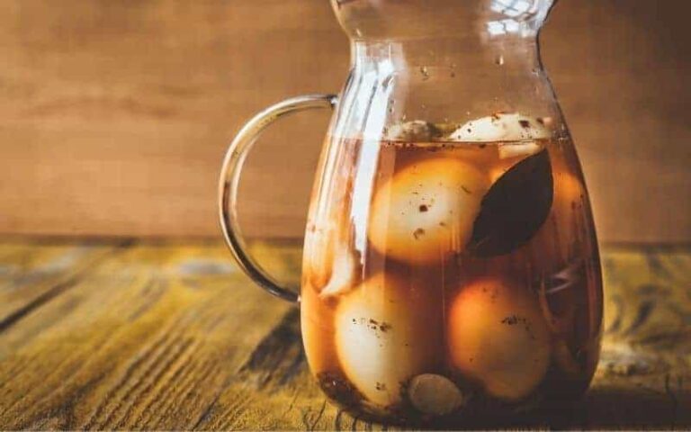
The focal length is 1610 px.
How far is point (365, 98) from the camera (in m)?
0.730
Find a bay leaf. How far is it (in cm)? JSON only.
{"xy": [514, 207], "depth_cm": 68.1}
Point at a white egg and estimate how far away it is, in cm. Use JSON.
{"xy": [388, 335], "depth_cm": 68.9}
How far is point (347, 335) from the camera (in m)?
0.704
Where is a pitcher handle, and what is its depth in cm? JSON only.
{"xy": [235, 177], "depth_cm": 77.1}
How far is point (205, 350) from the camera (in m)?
0.865
